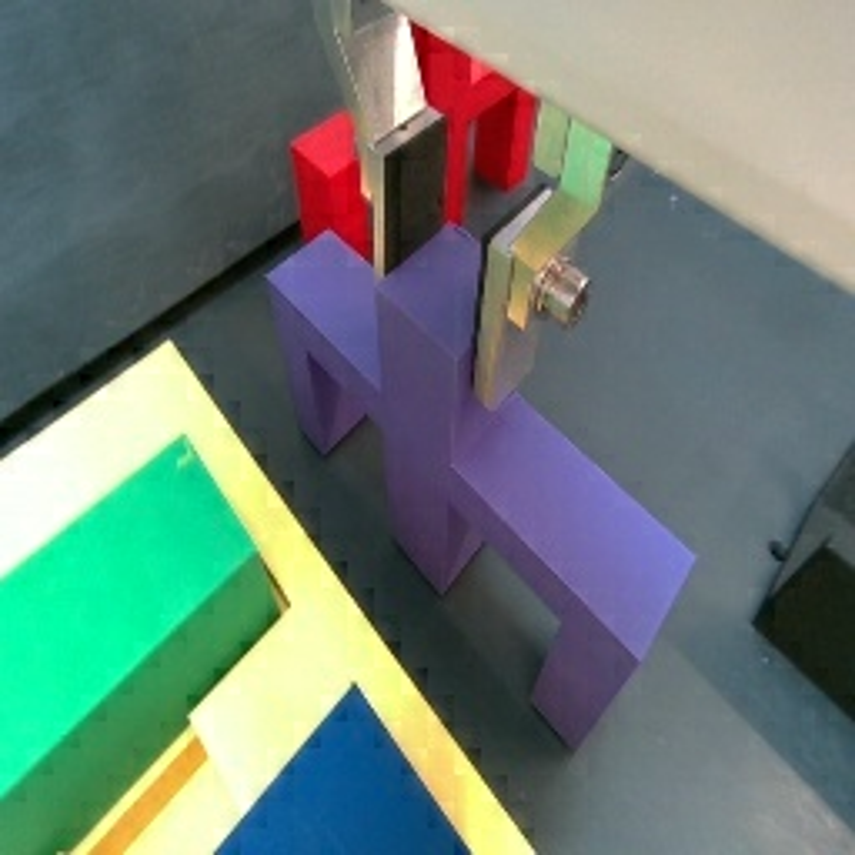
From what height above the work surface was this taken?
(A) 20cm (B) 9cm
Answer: (A) 20cm
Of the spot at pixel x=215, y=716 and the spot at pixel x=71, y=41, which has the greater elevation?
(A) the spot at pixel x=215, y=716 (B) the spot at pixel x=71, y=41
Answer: (B) the spot at pixel x=71, y=41
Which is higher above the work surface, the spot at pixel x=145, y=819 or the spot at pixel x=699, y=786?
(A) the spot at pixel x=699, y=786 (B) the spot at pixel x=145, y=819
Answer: (B) the spot at pixel x=145, y=819
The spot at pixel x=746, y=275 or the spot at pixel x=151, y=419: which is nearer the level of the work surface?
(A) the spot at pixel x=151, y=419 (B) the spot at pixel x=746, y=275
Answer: (B) the spot at pixel x=746, y=275
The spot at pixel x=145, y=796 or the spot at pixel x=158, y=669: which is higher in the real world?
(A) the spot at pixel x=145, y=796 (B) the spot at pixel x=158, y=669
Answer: (B) the spot at pixel x=158, y=669
